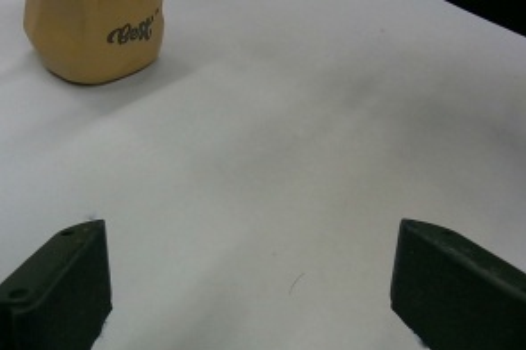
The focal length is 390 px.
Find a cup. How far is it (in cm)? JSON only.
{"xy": [91, 41], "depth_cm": 21.5}
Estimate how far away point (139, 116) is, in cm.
23.2
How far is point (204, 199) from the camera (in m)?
0.20
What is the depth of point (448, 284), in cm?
8.1
